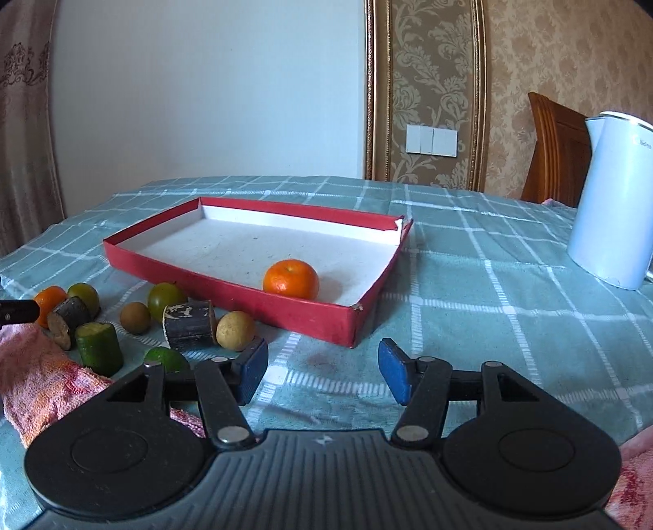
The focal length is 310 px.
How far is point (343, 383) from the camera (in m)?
0.18
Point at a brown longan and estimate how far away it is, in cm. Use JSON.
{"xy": [135, 317], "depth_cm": 20.6}
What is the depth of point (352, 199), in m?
0.55
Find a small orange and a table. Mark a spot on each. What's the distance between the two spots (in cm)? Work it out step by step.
Small orange: at (291, 278), depth: about 23.1 cm
Table: at (490, 325), depth: about 22.4 cm
Gap across the image: about 16.8 cm
Depth gap = 23.1 - 22.4 = 0.7 cm
Total distance = sqrt(gap across the image^2 + depth gap^2) = sqrt(16.8^2 + 0.7^2) = 16.8 cm
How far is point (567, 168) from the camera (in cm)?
81.4
